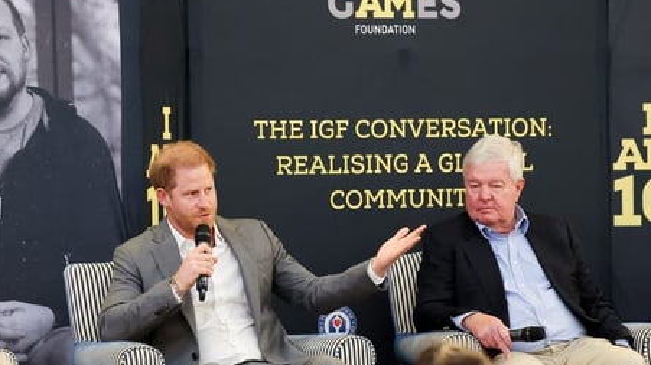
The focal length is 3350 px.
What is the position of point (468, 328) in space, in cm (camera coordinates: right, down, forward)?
(52, 53, 1224)

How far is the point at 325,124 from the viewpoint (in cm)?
1376

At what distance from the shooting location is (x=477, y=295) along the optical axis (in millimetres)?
12686

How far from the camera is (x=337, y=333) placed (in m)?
12.5

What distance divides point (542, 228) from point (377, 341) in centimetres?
114

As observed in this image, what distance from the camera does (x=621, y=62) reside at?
45.8 ft

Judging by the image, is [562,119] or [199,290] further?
[562,119]

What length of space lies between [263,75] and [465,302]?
1485 millimetres

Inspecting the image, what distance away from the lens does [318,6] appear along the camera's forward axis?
13.7 metres

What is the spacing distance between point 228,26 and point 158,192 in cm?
169

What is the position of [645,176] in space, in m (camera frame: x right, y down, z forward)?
(1.34, -0.02, 14.04)

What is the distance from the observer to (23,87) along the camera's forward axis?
1327 centimetres

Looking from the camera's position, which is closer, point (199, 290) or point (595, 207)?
point (199, 290)

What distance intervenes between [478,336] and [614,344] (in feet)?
2.45

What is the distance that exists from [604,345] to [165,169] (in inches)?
69.4

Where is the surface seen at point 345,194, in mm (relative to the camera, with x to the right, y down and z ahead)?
(84, 48, 13900)

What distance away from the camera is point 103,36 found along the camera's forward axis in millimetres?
13365

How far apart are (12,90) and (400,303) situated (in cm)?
176

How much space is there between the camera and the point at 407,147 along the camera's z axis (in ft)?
45.7

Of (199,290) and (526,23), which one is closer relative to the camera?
(199,290)

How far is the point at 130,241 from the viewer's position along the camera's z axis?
1202 centimetres
